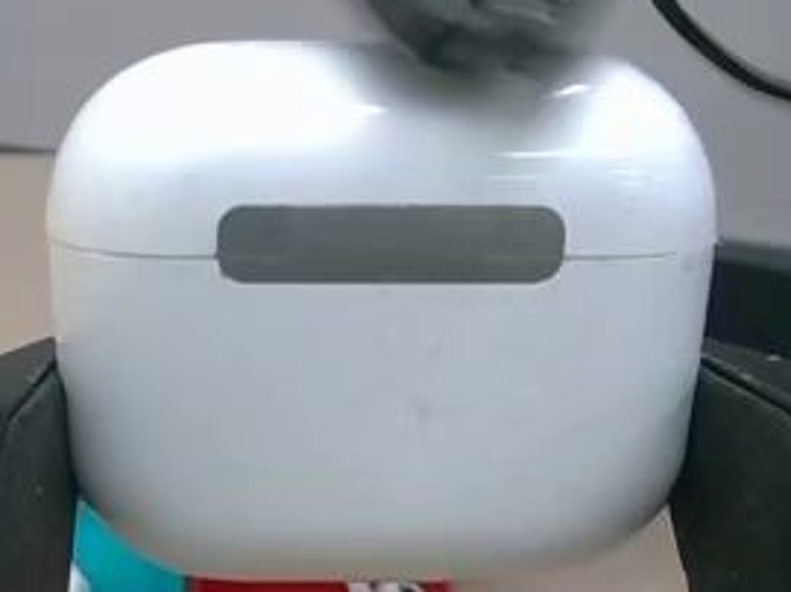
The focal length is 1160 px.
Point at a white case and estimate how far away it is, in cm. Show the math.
Pixel: (382, 300)
Edges: (54, 310), (704, 310)
Apparent size = 704 - 54 = 650 px
Real size ≈ 4.8 cm
Distance from the camera = focal length × real size / apparent size = 1160 × 4.8 / 650 = 8.6 cm
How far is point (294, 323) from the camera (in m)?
0.084
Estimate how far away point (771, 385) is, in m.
0.083
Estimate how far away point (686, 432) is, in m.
0.091
